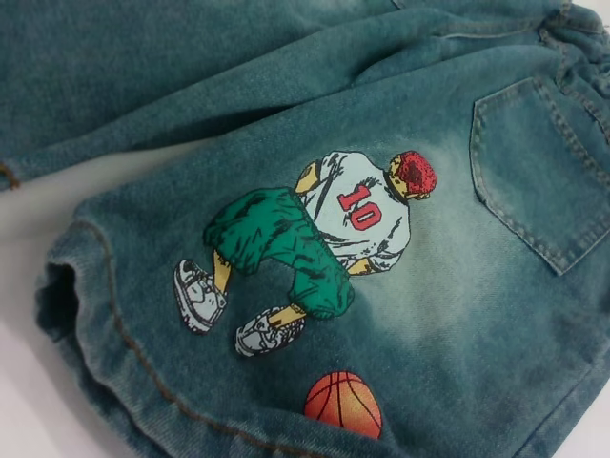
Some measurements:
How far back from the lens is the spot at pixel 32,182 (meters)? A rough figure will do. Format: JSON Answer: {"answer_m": 0.18}
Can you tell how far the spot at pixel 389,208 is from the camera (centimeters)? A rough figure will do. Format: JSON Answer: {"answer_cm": 28}
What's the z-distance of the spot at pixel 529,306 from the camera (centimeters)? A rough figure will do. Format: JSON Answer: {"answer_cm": 31}
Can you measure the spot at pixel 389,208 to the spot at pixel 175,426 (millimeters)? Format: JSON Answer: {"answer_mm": 148}
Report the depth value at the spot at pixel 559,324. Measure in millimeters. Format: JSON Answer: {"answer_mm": 318}
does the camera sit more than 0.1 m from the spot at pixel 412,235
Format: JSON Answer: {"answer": true}
